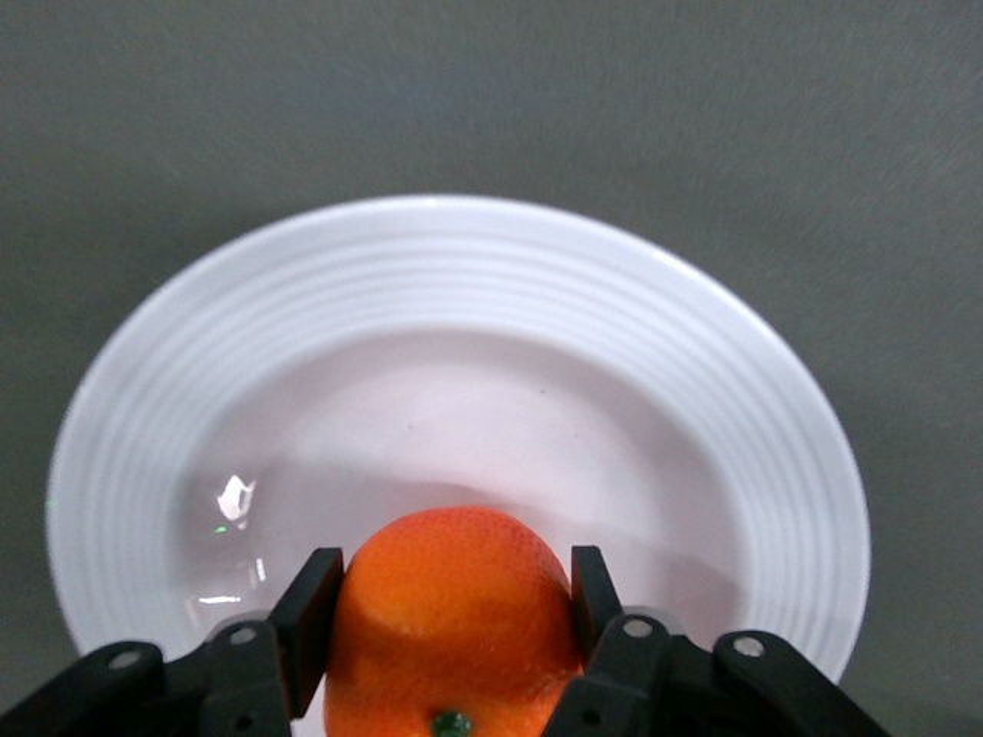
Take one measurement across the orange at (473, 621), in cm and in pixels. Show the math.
Real size ~ 5.3 cm
Edges: (335, 621), (570, 621)
Apparent size = 570 - 335 = 235 px
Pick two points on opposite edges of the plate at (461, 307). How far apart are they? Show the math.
Real size ~ 19.9 cm
Edges: (64, 419), (849, 444)
Apparent size = sqrt((849 - 64)**2 + (444 - 419)**2) = 785 px
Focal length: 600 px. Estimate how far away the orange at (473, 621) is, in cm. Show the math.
Distance = focal length * real size / apparent size = 600 * 5.3 / 235 = 13.5 cm
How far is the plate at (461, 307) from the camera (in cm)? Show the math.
Distance = focal length * real size / apparent size = 600 * 19.9 / 785 = 15.2 cm
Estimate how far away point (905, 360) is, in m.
0.170
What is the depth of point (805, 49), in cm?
14.6
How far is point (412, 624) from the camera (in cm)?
12.5
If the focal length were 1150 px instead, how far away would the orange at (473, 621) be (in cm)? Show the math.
Distance = focal length * real size / apparent size = 1150 * 5.3 / 235 = 25.9 cm
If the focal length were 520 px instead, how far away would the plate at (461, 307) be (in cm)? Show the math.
Distance = focal length * real size / apparent size = 520 * 19.9 / 785 = 13.2 cm
